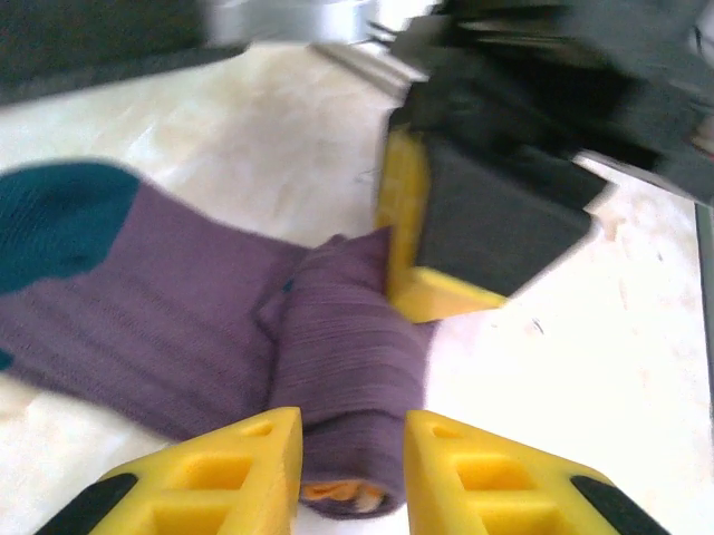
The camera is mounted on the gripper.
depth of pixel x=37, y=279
146 millimeters

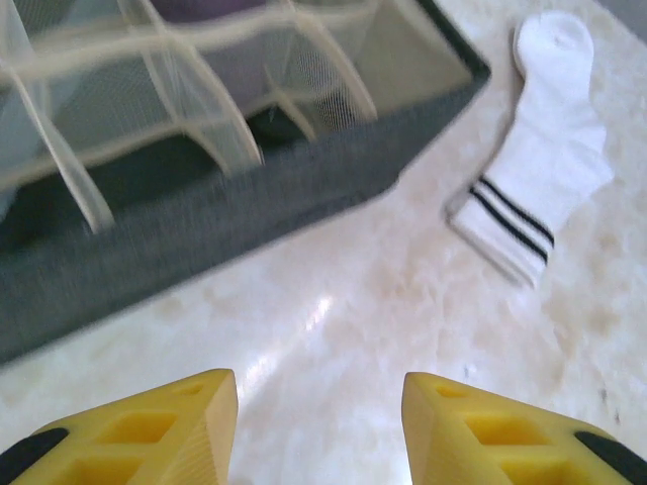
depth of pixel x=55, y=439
61 millimeters

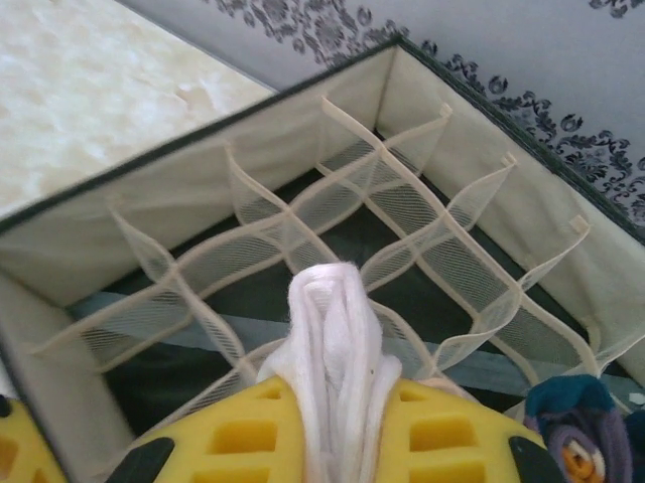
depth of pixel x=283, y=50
388 millimeters

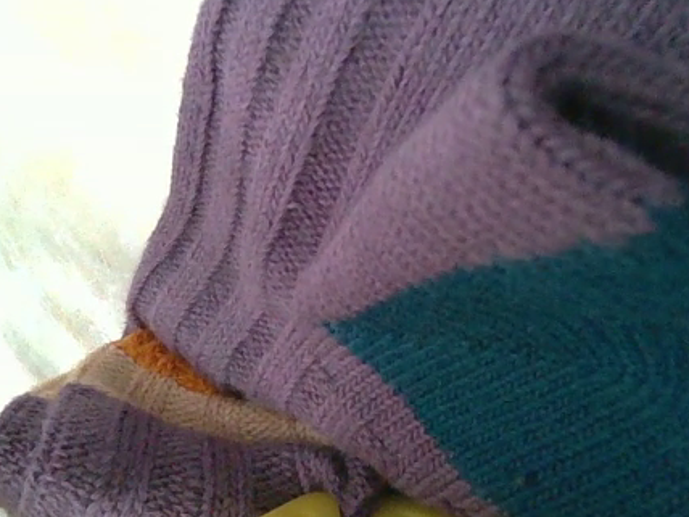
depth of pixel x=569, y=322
62 millimeters

